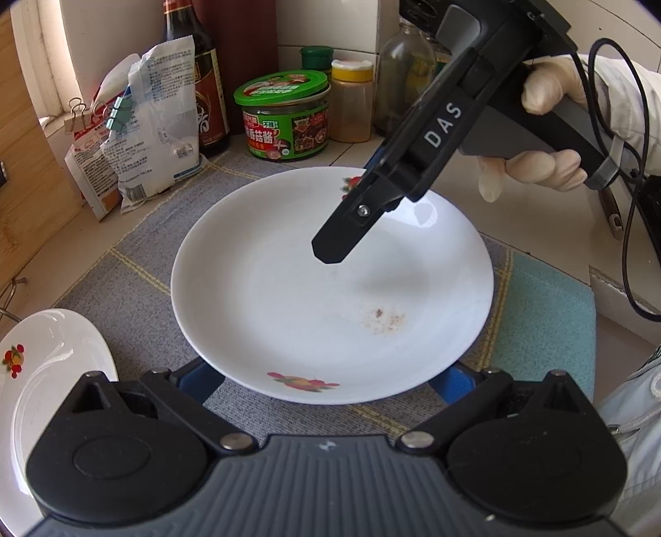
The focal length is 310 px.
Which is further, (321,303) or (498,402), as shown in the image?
(321,303)

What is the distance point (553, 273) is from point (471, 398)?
0.224 metres

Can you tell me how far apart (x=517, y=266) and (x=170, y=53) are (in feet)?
1.228

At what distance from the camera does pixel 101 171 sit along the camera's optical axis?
24.7 cm

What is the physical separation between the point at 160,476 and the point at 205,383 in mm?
70

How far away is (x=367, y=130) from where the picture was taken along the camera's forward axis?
1.119 ft

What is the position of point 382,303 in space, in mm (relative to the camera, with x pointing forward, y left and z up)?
(170, -30, -15)

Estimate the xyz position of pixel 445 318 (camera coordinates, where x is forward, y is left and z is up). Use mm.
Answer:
(145, -58, -21)

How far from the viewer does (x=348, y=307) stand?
17.0cm

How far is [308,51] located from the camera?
29.4 centimetres

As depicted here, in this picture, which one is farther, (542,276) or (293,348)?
(542,276)

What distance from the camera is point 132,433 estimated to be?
0.054m

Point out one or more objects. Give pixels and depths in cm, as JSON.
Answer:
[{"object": "soy sauce bottle", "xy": [210, 88], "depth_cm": 27.2}, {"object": "teal cloth", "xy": [545, 322], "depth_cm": 19.5}]

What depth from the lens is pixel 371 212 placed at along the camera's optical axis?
12.9 cm

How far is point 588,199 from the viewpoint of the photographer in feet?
1.038

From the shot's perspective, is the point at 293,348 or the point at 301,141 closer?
the point at 293,348

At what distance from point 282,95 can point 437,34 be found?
158 mm

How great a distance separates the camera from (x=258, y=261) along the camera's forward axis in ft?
0.623
